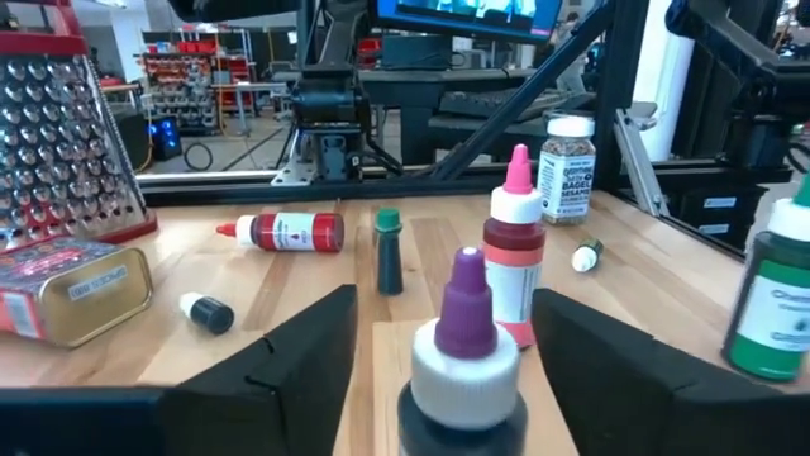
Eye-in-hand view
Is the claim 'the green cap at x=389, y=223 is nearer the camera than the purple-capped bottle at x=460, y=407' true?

No.

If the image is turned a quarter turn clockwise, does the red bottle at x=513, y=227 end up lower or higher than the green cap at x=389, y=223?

Lower.

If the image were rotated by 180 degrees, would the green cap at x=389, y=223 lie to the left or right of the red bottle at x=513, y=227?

Right.

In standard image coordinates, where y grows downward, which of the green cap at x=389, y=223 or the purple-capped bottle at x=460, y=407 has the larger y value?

The purple-capped bottle.

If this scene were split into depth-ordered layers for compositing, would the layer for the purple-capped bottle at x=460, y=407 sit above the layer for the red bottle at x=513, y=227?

Yes.

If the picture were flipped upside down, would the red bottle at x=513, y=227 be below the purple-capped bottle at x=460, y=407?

Yes.

